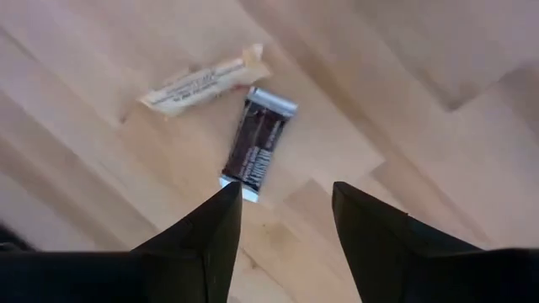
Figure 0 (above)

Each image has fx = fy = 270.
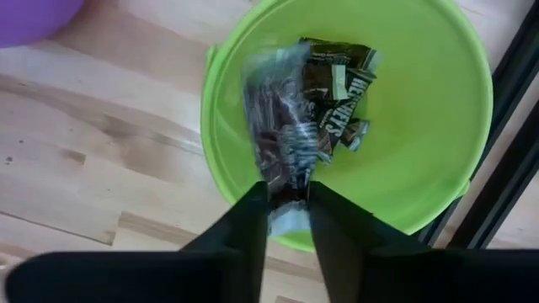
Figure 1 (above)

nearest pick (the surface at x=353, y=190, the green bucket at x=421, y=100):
the green bucket at x=421, y=100
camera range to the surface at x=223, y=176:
5.7 inches
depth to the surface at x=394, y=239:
2.5 inches
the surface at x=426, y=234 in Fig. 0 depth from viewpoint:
2.6 inches
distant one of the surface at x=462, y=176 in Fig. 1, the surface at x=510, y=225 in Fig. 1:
the surface at x=510, y=225 in Fig. 1
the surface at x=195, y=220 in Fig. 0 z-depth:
2.8 inches
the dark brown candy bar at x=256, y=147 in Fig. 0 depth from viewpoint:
7.1 inches
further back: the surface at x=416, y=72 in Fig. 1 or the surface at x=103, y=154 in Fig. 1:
the surface at x=103, y=154 in Fig. 1
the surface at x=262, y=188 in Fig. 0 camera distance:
7.8 inches
